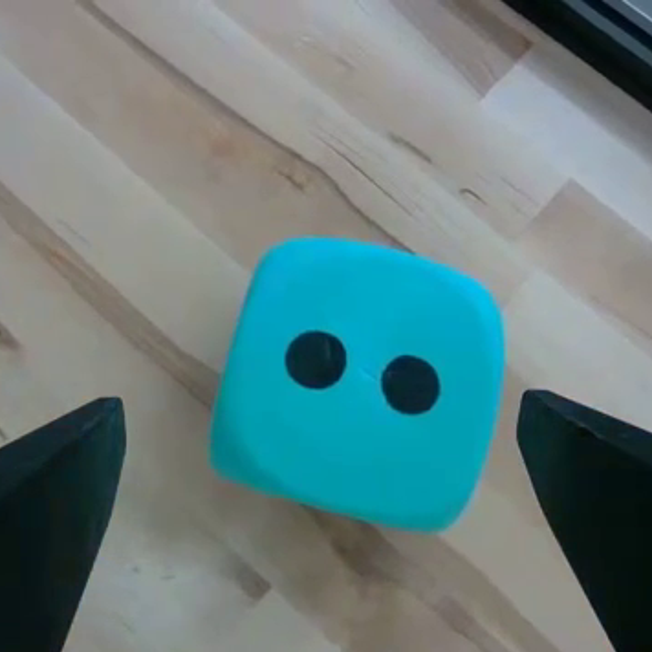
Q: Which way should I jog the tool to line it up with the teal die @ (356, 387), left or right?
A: right
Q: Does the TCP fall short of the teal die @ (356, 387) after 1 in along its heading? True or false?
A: true
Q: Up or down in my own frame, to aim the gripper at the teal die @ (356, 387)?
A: down
